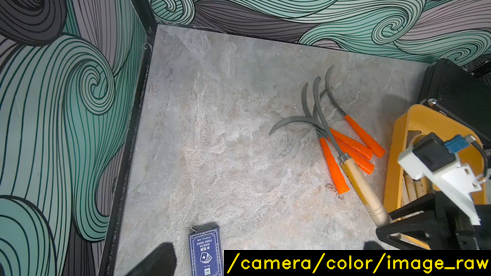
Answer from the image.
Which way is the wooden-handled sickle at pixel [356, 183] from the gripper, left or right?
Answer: right
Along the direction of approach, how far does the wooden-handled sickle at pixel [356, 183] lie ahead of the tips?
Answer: 6.3 in
